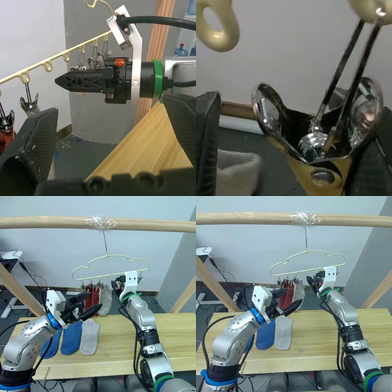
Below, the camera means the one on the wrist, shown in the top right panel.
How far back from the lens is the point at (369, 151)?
8 cm.
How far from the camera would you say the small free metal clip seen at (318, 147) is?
8 cm.
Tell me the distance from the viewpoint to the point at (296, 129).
8 cm.
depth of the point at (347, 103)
8 cm.
